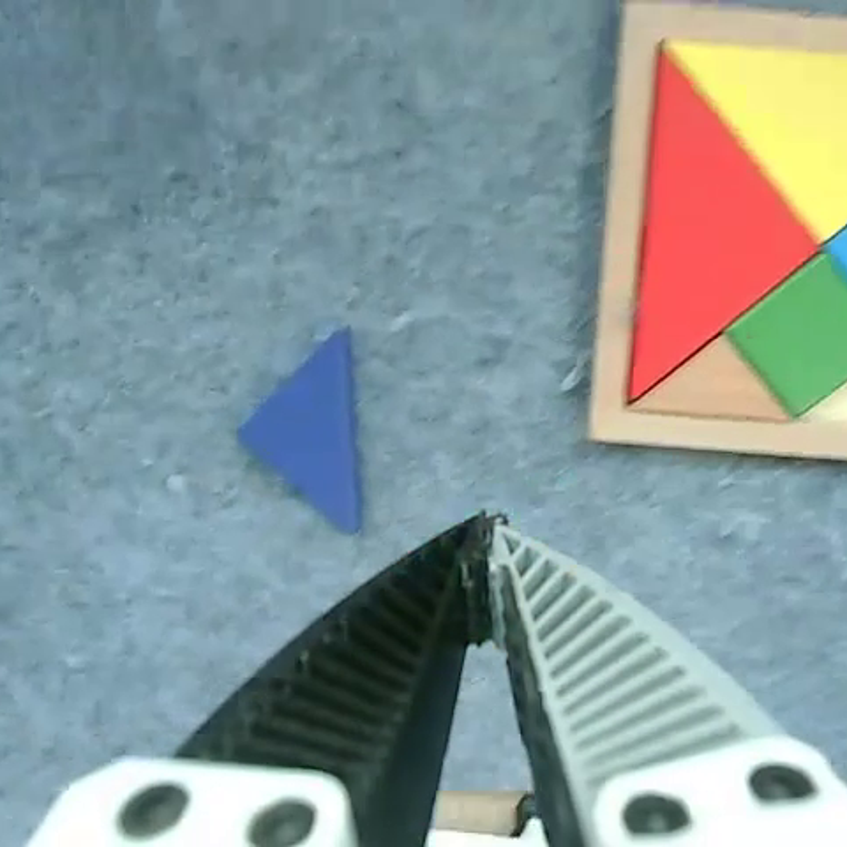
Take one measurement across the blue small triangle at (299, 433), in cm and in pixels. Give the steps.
Physical size ~ 3.5 cm
Opposite edges: (239, 438), (355, 430)
Size in pixels = sqrt((355 - 239)**2 + (438 - 430)**2) = 116 px
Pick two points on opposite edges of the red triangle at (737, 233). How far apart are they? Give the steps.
Physical size ~ 4.5 cm
Opposite edges: (645, 225), (814, 240)
Size in pixels = sqrt((814 - 645)**2 + (240 - 225)**2) = 170 px
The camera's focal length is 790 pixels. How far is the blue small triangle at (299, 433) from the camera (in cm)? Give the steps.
Depth = focal length * physical size / size in pixels = 790 * 3.5 / 116 = 23.8 cm
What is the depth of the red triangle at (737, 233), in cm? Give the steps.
Depth = focal length * physical size / size in pixels = 790 * 4.5 / 170 = 20.9 cm
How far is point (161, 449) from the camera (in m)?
0.24
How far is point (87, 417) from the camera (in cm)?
23.9
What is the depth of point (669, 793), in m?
0.07
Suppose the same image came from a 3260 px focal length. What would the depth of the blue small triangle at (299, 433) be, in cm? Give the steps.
Depth = focal length * physical size / size in pixels = 3260 * 3.5 / 116 = 98.4 cm
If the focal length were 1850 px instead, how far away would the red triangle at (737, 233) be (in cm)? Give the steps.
Depth = focal length * physical size / size in pixels = 1850 * 4.5 / 170 = 49.0 cm
